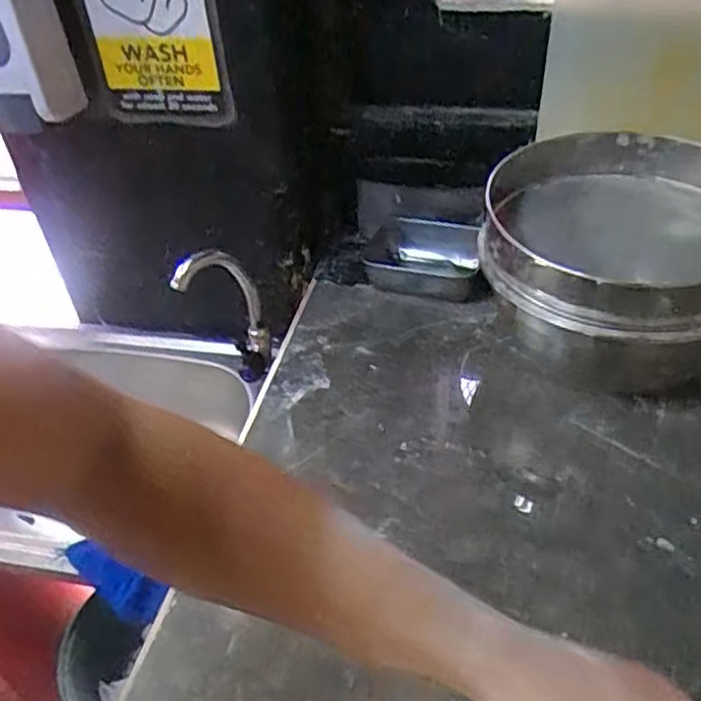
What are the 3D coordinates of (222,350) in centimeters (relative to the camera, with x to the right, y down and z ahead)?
(-15.6, 0.1, 84.3)

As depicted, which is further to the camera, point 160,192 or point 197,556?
point 160,192

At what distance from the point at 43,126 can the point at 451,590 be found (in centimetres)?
56.4

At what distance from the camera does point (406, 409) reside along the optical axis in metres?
0.67

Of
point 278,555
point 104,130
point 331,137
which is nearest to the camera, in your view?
point 278,555

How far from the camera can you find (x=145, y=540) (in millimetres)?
390

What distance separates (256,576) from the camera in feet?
1.25

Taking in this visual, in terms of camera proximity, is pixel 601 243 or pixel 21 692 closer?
pixel 601 243

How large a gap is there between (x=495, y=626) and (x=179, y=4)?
0.58m

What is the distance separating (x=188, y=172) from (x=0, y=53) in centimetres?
19.8

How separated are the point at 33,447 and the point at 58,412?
0.079ft

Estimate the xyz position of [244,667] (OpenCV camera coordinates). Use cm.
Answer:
(-7.4, 22.2, 48.4)

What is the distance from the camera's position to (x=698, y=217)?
27.18 inches

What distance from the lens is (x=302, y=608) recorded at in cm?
37.3

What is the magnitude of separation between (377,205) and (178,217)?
245mm

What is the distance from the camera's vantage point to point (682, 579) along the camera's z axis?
0.51 m

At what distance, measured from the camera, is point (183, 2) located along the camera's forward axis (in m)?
0.62

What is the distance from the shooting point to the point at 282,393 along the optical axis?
2.261 feet

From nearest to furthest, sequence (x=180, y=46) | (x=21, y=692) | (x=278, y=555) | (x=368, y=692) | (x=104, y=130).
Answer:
(x=278, y=555)
(x=368, y=692)
(x=180, y=46)
(x=104, y=130)
(x=21, y=692)

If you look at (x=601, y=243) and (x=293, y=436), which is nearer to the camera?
(x=293, y=436)

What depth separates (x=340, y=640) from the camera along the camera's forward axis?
366 millimetres

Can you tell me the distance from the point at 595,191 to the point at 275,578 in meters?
0.53

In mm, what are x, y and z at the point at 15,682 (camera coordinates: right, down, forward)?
(-514, 510, 1062)
